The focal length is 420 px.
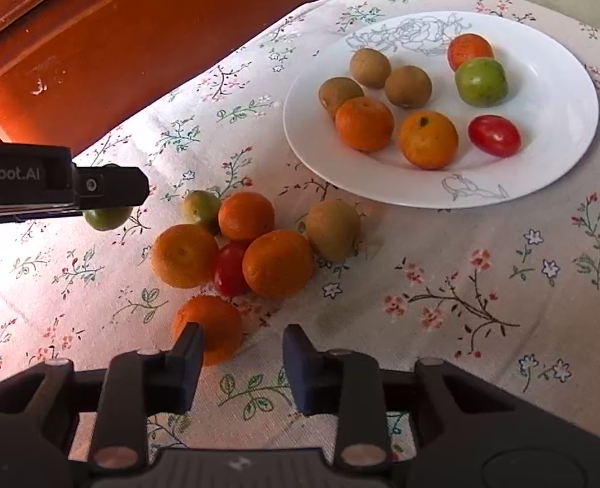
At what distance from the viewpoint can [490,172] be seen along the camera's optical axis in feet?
0.628

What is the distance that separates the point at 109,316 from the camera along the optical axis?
0.219 m

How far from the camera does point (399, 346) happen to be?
0.168 metres

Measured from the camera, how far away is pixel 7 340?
0.226 meters

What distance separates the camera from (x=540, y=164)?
0.182 meters

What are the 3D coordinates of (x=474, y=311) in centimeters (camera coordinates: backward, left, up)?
(-16.7, -7.5, -2.8)

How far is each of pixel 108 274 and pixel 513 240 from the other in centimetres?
22.7

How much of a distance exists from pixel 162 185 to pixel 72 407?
0.727 ft

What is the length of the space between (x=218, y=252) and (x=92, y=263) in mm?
103

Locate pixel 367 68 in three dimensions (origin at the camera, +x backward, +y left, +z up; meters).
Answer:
(-0.255, -0.047, 0.113)

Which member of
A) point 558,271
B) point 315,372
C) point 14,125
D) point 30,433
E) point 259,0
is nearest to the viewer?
point 30,433

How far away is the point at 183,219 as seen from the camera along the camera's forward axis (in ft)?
0.823

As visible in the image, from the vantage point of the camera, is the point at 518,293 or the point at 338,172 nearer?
the point at 518,293

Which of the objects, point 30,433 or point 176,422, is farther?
point 176,422

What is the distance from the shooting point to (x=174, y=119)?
0.329 meters

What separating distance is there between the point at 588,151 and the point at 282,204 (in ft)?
0.594

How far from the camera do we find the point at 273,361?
0.178 m

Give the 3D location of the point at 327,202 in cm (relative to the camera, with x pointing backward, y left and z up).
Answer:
(-20.0, -1.3, 2.0)

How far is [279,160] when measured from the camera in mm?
261

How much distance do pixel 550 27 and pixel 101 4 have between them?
366mm

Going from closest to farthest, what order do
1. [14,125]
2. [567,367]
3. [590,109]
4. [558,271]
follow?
[567,367]
[558,271]
[590,109]
[14,125]

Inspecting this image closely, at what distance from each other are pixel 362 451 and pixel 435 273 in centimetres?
13.3

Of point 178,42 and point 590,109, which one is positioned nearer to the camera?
point 590,109
